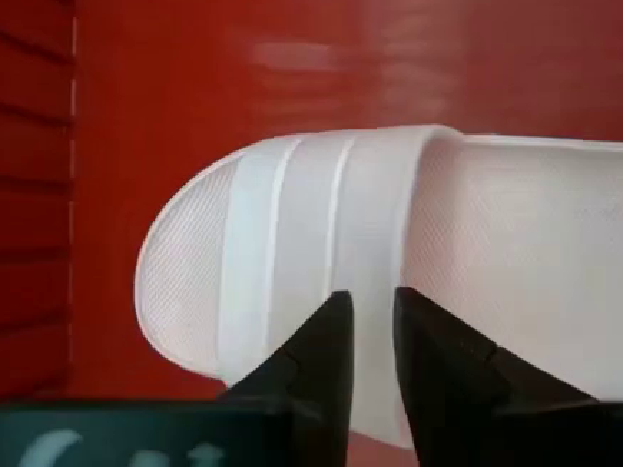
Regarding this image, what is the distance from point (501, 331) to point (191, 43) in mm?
190

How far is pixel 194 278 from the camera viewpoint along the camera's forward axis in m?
0.179

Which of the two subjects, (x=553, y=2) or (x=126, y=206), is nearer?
(x=553, y=2)

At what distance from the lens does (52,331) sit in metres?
0.237

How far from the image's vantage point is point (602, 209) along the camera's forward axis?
14.2 centimetres

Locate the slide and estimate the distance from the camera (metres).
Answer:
(560, 270), 0.147 metres

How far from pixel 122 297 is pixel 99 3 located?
0.504ft

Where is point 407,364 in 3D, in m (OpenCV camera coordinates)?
(0.019, 0.025, 0.089)

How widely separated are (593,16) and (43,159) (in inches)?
9.81

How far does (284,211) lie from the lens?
146 millimetres

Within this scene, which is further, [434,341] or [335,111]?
[335,111]

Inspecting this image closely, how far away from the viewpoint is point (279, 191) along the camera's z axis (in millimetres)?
147

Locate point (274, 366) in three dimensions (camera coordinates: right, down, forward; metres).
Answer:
(-0.005, 0.020, 0.069)

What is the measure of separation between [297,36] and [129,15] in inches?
3.74

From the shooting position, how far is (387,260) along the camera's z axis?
12.9 cm

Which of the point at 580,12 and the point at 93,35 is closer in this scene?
the point at 580,12

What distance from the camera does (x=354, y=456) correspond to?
0.189m

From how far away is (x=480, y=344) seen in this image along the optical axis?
0.074m
